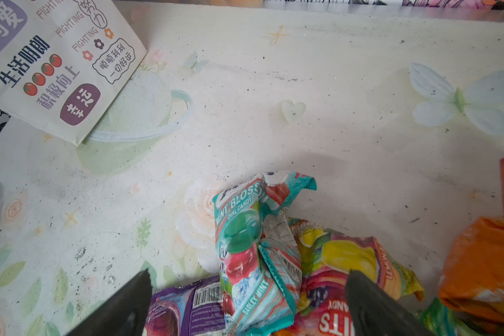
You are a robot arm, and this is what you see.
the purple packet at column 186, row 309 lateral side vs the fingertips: left
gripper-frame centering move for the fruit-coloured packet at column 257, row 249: 8 millimeters to the right, 33 millimeters down
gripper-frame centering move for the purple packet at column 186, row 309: 60 millimeters to the left, 116 millimeters down
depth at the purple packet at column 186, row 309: 196 millimeters
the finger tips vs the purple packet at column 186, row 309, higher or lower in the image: higher
